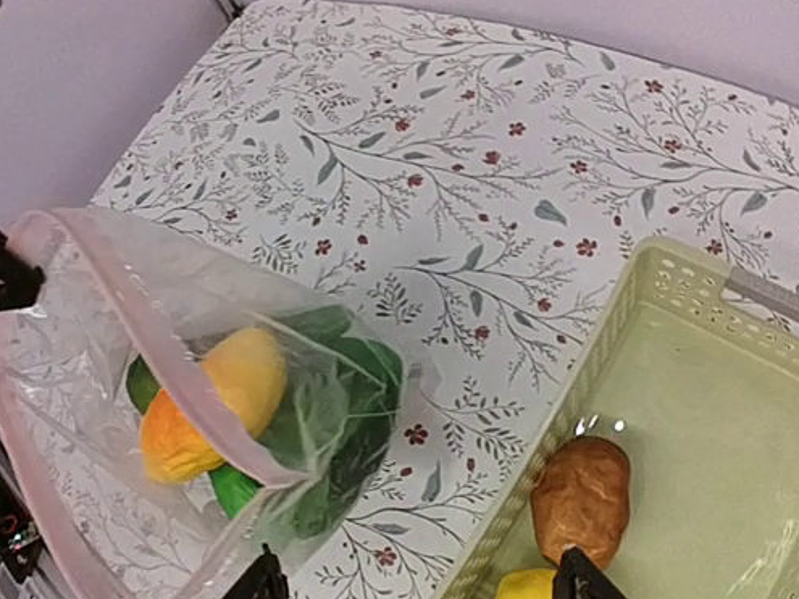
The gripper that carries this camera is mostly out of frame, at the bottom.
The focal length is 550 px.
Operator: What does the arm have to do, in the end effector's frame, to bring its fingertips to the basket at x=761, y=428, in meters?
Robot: right: 0.25, down: 0.14, forward: 0.19
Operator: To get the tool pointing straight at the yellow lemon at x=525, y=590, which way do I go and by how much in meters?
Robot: right: 0.07, down: 0.20
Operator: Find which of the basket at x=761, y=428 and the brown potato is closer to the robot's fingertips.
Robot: brown potato
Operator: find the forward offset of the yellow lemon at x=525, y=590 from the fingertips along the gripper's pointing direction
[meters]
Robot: 0.13
